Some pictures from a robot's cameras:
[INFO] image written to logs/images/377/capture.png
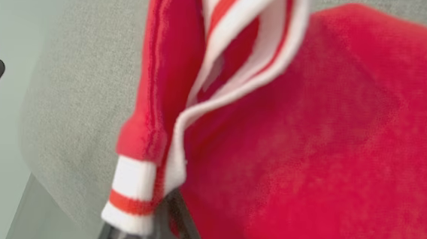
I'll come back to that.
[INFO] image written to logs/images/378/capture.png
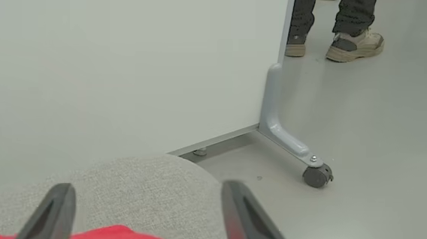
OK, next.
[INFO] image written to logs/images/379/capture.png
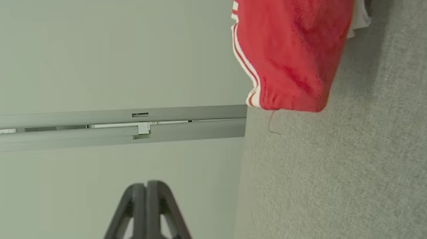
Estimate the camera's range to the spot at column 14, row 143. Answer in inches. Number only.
17.4
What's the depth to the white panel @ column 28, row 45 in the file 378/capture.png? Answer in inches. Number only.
22.1
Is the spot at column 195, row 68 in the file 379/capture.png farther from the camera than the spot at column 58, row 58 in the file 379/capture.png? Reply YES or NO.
YES
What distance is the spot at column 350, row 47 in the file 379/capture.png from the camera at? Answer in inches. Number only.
8.3
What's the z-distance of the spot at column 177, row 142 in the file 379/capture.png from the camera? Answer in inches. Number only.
21.1
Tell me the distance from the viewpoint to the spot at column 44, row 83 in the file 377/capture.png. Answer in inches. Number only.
21.2
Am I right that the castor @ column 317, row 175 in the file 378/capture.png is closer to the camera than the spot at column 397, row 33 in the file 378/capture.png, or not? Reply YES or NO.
YES
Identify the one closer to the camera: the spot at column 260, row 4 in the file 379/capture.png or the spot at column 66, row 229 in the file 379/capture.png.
spot at column 260, row 4 in the file 379/capture.png
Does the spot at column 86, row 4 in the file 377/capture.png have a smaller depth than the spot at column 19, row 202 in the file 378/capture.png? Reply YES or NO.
NO
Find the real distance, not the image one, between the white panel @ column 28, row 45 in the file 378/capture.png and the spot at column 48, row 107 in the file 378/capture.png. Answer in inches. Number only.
4.5
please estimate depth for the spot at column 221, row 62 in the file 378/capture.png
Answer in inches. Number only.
31.8
